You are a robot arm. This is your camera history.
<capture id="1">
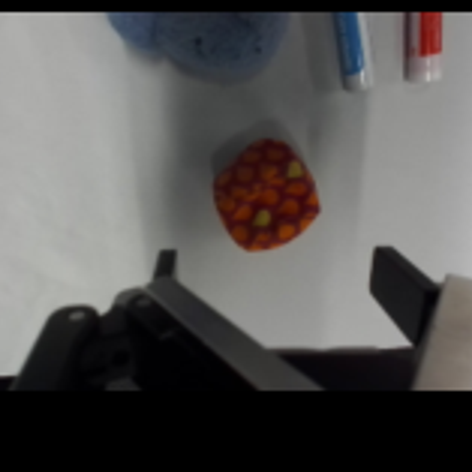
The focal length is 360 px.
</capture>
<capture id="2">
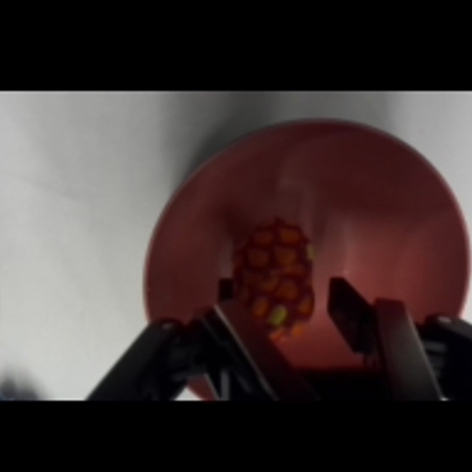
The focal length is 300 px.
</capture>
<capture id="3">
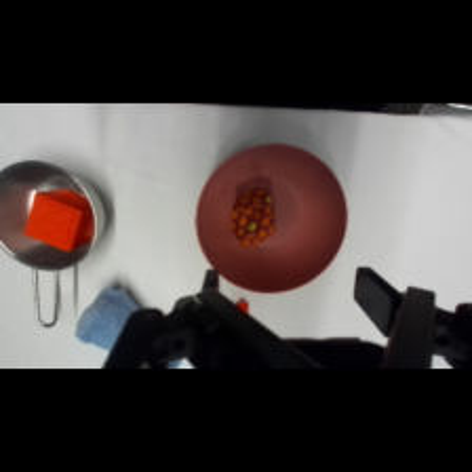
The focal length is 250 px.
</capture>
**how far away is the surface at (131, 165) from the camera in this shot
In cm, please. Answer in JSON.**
{"answer_cm": 33.6}

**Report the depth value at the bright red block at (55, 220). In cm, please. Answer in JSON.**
{"answer_cm": 30.5}

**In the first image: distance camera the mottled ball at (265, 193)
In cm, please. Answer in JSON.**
{"answer_cm": 21.9}

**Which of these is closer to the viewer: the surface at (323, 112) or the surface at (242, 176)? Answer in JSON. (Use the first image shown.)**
{"answer": "surface at (242, 176)"}

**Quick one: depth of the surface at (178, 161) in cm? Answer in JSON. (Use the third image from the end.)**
{"answer_cm": 25.5}

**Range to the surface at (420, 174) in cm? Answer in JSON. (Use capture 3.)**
{"answer_cm": 34.0}

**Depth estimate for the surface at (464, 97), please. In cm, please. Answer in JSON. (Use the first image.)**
{"answer_cm": 25.4}

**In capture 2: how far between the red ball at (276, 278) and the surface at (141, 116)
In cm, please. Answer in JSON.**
{"answer_cm": 13.9}

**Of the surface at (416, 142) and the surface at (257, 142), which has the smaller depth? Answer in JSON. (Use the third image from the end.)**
{"answer": "surface at (257, 142)"}

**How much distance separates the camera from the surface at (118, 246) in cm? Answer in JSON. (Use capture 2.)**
{"answer_cm": 20.7}

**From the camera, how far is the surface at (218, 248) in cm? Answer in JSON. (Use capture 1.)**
{"answer_cm": 28.6}

